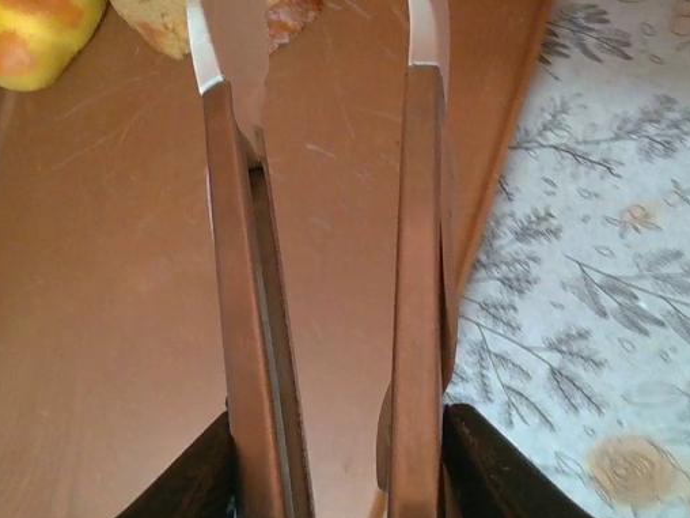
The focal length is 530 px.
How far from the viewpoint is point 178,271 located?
0.254m

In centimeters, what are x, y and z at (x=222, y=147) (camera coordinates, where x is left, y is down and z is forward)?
(2.3, -2.1, 9.8)

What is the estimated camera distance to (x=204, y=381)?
0.824 ft

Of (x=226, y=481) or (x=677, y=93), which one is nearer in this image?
(x=226, y=481)

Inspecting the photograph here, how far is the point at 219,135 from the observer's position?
99mm

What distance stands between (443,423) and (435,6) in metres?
0.083

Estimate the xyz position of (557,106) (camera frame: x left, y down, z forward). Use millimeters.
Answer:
(-84, -60, 209)

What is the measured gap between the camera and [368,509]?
0.231 m

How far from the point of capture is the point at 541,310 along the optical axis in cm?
21.2

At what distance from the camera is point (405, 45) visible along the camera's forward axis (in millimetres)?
221

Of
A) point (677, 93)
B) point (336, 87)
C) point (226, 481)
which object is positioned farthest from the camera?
point (336, 87)

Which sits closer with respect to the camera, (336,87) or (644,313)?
(644,313)

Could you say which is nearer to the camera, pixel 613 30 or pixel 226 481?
pixel 226 481

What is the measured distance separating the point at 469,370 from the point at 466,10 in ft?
0.483

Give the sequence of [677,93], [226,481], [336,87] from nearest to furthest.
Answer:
[226,481]
[677,93]
[336,87]

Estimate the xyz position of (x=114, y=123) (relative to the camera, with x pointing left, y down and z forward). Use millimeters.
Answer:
(116, -68, 263)

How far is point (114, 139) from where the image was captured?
0.263 metres

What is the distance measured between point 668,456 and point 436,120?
0.178 m

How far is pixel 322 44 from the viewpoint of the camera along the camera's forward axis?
9.09 inches

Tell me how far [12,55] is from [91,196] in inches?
2.92

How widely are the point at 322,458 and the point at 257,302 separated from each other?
0.170m

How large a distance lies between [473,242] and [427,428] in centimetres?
14.3

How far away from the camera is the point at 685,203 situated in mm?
197
